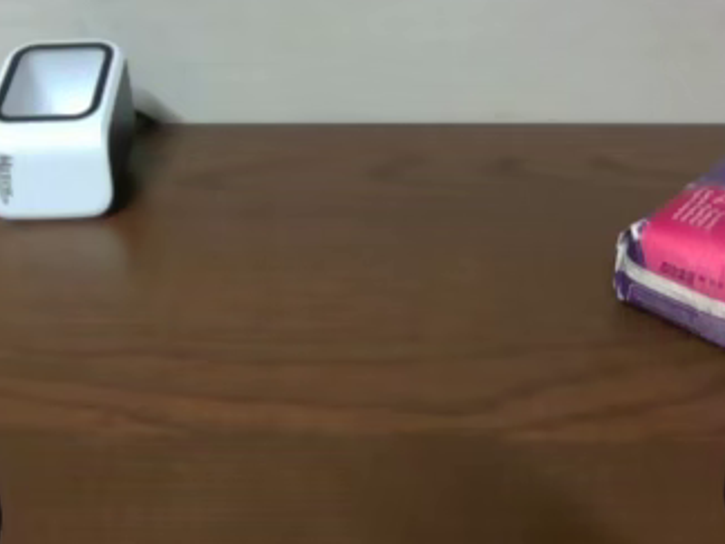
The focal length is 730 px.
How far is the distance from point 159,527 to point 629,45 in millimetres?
497

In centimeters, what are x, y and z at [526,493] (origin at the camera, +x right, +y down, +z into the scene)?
(6.6, 8.9, 29.9)

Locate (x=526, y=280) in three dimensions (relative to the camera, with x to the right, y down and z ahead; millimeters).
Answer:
(94, 5, 421)

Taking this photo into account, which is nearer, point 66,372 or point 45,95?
point 66,372

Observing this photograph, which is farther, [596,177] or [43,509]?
[596,177]

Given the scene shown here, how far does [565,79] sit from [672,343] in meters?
0.29

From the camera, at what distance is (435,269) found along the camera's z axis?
0.43 metres

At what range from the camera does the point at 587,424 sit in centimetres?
32.8

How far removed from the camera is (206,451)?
1.038 ft

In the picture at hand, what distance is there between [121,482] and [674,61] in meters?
0.52

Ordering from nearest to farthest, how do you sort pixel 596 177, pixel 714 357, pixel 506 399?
pixel 506 399
pixel 714 357
pixel 596 177

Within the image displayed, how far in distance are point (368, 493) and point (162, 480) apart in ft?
0.28

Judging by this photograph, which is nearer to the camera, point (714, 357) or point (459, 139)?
point (714, 357)

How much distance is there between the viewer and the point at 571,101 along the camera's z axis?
60.0cm

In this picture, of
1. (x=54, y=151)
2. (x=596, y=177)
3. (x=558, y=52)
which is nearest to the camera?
(x=54, y=151)

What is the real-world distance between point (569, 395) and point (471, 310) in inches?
2.98

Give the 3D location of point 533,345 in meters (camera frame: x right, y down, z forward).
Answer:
(0.087, 0.037, 0.374)

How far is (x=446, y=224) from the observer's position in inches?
18.57

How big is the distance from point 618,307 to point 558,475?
128 mm

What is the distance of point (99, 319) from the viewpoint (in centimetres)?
39.2

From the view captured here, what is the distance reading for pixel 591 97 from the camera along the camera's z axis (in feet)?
1.96

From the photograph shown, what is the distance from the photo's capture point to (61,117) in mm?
459

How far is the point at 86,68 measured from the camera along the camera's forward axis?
1.620 ft
